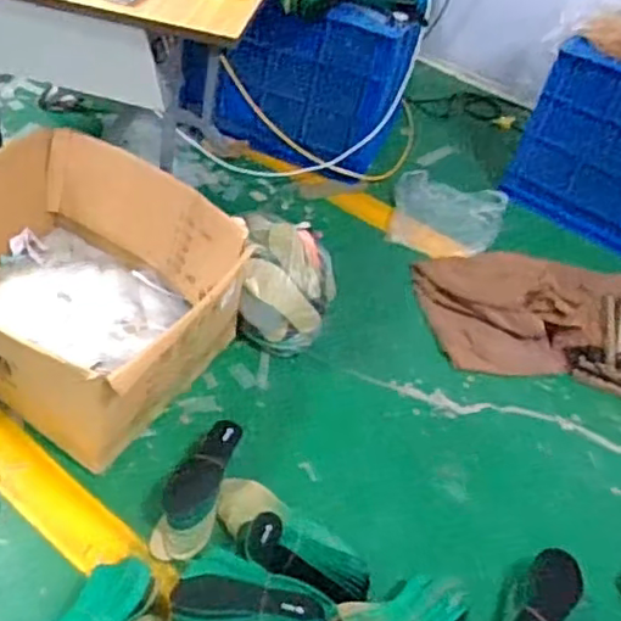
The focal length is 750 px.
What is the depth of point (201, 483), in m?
1.560
